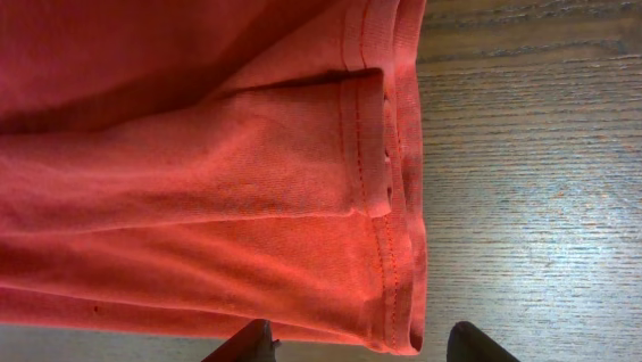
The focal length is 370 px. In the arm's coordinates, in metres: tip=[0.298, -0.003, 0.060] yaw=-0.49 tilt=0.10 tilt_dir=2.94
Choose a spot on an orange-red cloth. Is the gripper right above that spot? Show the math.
Orange-red cloth: at (210, 130)
Where the gripper would land: (375, 224)
Error right in the picture ≈ -0.058 m
Error up in the picture ≈ 0.039 m
Picture right, in the arm's axes = (cos(yaw), sin(yaw)) = (cos(-0.49), sin(-0.49)) = (0.882, -0.471)
Picture up, in the arm's axes = (-sin(yaw), cos(yaw)) = (0.471, 0.882)
Move = error right × picture right + error up × picture up = -0.058 × (0.882, -0.471) + 0.039 × (0.471, 0.882) = (-0.033, 0.062) m
Target = tip + move = (0.298, -0.003) + (-0.033, 0.062) = (0.265, 0.059) m
Distance to move = √((-0.033)² + 0.062²) = 0.070 m
Lined up (within 0.02 m)? 0.070 ≥ 0.02, so no
